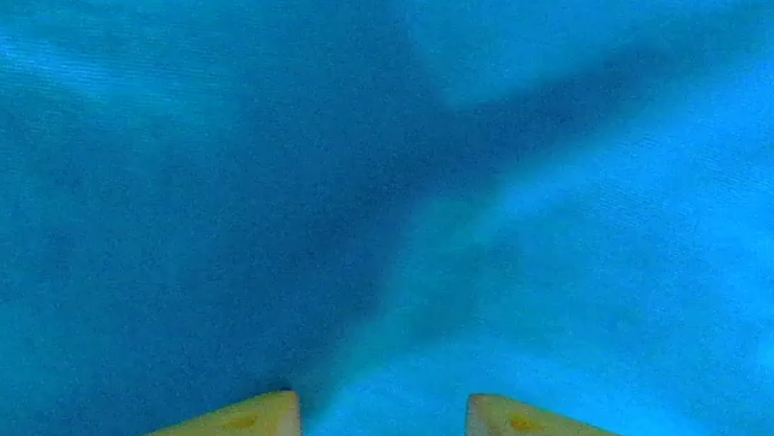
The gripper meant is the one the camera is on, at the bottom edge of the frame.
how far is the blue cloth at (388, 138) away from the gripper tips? approximately 5.1 cm
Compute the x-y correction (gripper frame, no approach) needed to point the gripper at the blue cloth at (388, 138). 0.1 cm to the right, 4.0 cm up
